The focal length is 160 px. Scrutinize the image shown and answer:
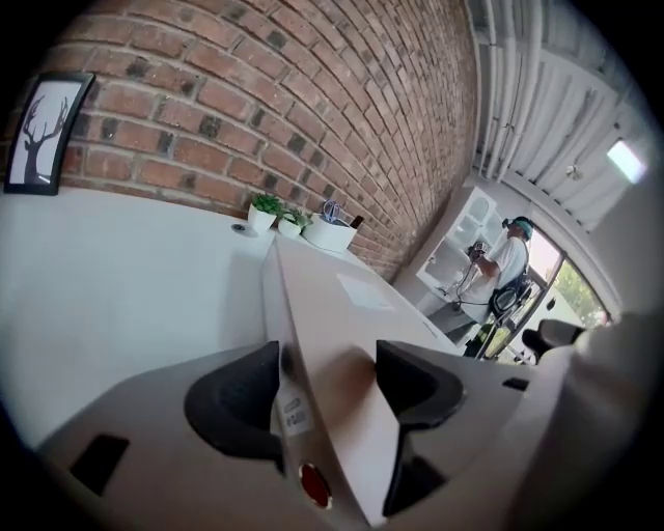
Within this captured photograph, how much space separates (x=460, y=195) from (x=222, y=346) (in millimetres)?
2257

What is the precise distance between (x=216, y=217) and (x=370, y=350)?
14.75 inches

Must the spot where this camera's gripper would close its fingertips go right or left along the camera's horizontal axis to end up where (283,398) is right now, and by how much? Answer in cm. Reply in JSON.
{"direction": "left", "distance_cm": 3.7}

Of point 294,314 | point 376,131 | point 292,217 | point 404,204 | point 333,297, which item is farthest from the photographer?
point 404,204

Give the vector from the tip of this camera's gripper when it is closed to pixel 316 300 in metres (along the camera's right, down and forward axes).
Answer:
(-0.020, -0.027, 0.010)

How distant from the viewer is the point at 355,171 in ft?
1.68

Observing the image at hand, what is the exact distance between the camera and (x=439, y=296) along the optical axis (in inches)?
47.01

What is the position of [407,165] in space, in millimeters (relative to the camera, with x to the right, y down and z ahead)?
(386, -517, 681)

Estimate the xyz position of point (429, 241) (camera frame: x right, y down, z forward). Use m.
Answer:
(1.149, -0.294, 1.678)

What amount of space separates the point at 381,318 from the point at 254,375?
0.368ft

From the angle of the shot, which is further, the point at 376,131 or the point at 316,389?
the point at 376,131

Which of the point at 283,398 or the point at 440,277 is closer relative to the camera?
the point at 283,398

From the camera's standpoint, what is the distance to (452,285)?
63.99 inches

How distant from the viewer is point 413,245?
172.0 cm

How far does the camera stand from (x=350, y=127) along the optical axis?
1.247ft

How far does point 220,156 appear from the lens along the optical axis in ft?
0.81

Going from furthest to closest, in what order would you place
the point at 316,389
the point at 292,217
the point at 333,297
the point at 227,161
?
the point at 292,217 > the point at 227,161 > the point at 333,297 > the point at 316,389

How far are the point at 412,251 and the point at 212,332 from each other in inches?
82.66

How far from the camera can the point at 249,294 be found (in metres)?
0.18

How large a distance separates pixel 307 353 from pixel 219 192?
0.39 metres

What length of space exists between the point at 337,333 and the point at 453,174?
2.02 meters

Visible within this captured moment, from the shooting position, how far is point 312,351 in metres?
0.09

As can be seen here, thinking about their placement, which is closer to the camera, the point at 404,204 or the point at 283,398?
the point at 283,398

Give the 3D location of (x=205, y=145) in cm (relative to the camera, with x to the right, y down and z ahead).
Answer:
(-24.8, -23.8, 21.4)

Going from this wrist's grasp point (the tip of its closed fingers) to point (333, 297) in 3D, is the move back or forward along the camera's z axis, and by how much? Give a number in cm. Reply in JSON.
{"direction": "forward", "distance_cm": 2.1}

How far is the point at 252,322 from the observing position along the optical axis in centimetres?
14.9

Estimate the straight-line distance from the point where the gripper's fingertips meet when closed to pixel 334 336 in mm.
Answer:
11
